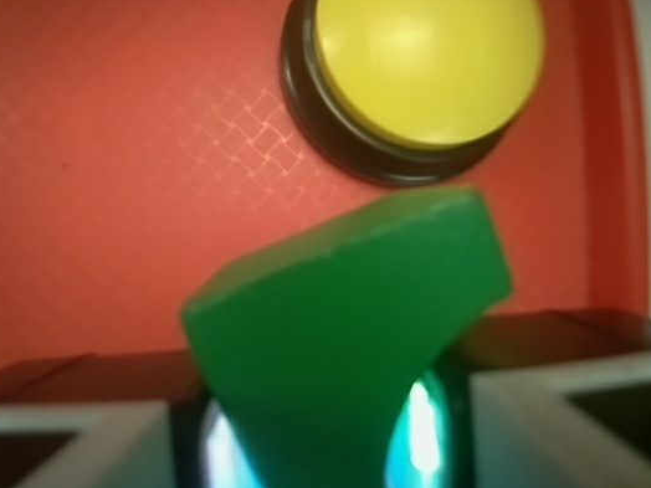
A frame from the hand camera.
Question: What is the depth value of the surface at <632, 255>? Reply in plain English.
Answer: From the viewpoint of this photo, the surface at <632, 255> is 15.1 cm away.

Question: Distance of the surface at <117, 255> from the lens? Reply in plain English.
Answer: Along the camera's viewing axis, the surface at <117, 255> is 14.1 cm out.

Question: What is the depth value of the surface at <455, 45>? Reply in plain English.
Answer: The z-distance from the camera to the surface at <455, 45> is 11.8 cm.

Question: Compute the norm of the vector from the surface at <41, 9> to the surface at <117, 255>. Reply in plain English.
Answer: The vector from the surface at <41, 9> to the surface at <117, 255> has a length of 9.3 cm.

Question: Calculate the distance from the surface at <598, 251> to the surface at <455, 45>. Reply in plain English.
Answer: Measured point to point, the surface at <598, 251> and the surface at <455, 45> are 10.4 cm apart.

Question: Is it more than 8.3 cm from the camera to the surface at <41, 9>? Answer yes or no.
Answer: yes

